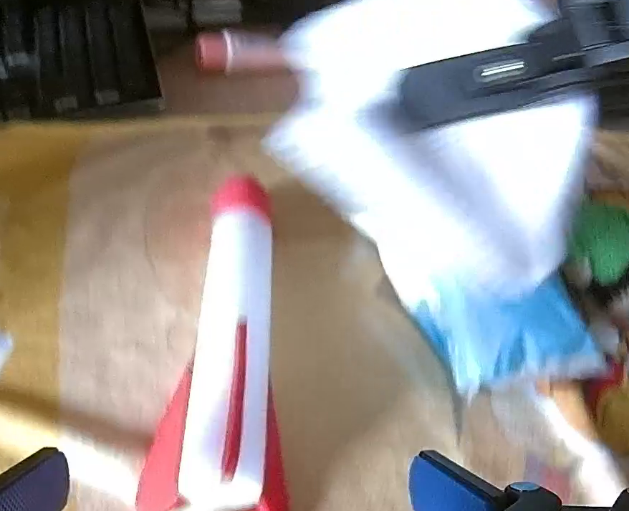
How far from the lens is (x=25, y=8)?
1.096 ft

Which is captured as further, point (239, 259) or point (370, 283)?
point (370, 283)

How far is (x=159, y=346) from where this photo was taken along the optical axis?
227mm

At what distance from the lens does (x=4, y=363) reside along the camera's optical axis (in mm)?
207

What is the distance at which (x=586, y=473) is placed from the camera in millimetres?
210

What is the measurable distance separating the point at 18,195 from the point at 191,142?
0.112 meters

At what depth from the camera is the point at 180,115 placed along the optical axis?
0.348 metres

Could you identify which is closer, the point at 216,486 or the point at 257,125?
the point at 216,486

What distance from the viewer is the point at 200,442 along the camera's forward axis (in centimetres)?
16.3

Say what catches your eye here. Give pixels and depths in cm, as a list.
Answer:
- red-and-white rocket-shaped container [237, 352]: 18.9 cm
- yellow towel [6, 281]: 23.7 cm
- white tissue [436, 137]: 13.8 cm

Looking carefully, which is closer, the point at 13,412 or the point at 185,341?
the point at 13,412

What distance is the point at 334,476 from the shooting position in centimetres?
19.8

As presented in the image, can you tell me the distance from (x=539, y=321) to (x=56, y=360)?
209 millimetres

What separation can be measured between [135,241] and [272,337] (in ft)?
0.299

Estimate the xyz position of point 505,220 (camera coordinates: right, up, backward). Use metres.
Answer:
(0.051, 0.010, -0.136)

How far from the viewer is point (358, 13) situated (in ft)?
0.506

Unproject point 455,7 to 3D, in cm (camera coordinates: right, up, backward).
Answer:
(4.2, 7.2, -14.0)

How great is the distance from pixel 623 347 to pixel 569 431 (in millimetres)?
78
